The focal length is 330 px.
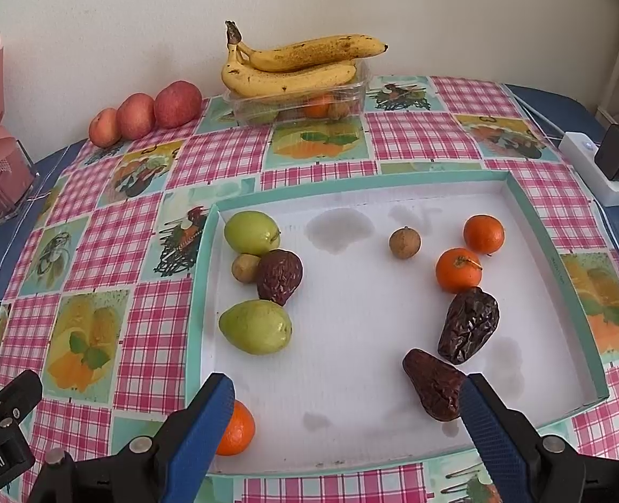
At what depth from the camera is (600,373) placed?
154 millimetres

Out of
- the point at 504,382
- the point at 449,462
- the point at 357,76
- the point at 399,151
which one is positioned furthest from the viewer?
the point at 357,76

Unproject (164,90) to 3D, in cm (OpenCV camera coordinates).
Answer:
(-23.5, -26.1, 44.4)

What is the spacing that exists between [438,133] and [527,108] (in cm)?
21.5

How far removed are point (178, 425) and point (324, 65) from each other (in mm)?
426

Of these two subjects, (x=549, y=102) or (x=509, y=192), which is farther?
(x=549, y=102)

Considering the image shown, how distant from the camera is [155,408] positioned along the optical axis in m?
0.219

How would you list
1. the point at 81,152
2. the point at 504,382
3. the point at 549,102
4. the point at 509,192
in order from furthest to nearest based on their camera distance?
the point at 81,152, the point at 549,102, the point at 509,192, the point at 504,382

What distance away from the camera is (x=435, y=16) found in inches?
15.75

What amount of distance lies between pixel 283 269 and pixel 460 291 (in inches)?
5.25

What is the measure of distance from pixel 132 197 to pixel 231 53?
0.737ft

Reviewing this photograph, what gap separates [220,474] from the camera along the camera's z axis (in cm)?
17.6

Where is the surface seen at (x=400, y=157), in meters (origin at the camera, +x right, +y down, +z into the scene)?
(0.096, -0.104, 0.338)

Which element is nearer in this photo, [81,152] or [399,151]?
[399,151]

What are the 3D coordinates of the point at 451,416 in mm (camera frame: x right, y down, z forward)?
(85, 99, 166)

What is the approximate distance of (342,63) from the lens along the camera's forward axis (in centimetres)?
38.3

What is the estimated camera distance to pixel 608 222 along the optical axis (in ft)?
0.843

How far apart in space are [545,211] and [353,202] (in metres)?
0.207

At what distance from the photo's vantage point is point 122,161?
43.7cm

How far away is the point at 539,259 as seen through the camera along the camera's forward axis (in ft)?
0.787

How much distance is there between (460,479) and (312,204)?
261 millimetres

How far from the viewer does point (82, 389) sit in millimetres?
235

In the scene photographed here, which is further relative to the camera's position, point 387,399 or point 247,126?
point 247,126
